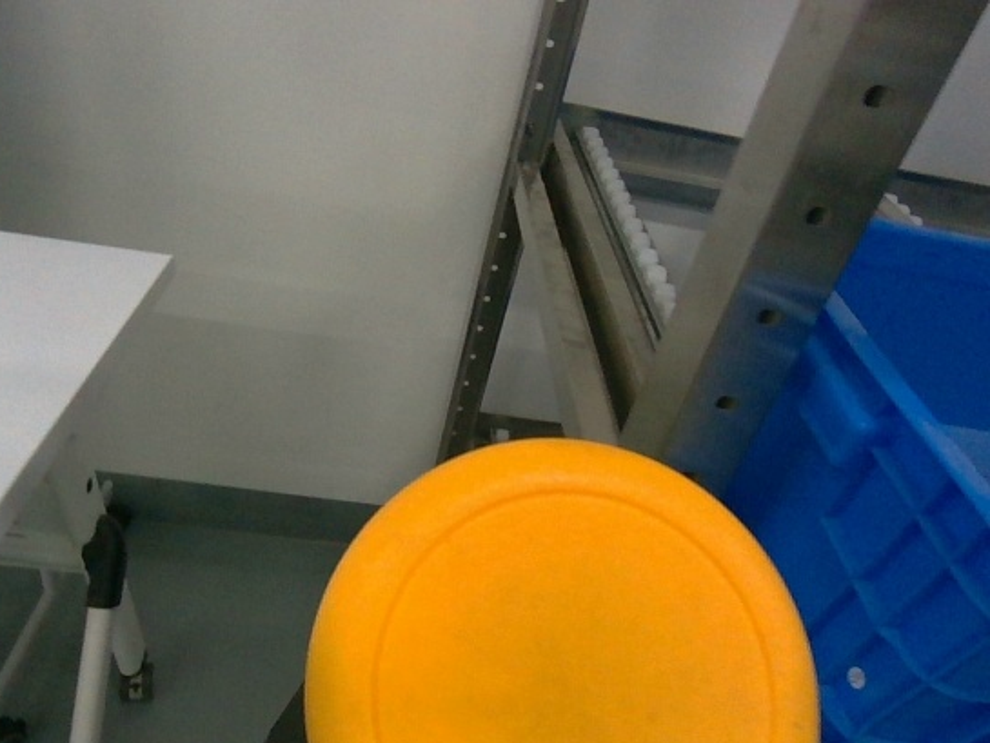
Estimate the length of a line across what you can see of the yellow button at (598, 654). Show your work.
Actual span: about 4.6 cm
Edges: (307, 654), (811, 654)
Span in the image = 811 - 307 = 504 px
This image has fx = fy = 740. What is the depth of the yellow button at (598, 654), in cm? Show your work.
Distance = focal length * actual span / span in the image = 740 * 4.6 / 504 = 6.8 cm
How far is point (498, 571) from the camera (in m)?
0.065
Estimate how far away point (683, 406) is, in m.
0.391
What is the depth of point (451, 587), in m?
0.065
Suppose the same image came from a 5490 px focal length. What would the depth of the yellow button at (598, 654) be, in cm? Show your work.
Distance = focal length * actual span / span in the image = 5490 * 4.6 / 504 = 50.1 cm
